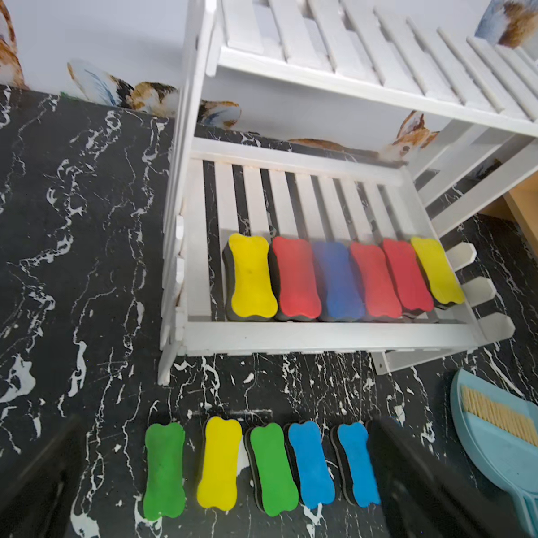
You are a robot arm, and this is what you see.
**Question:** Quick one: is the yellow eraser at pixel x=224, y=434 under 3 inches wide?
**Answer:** yes

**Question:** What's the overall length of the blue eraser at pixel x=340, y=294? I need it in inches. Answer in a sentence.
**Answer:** I'd put the blue eraser at pixel x=340, y=294 at 2.7 inches.

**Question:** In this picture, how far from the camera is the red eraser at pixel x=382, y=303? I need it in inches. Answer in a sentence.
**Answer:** I'd estimate 10.3 inches.

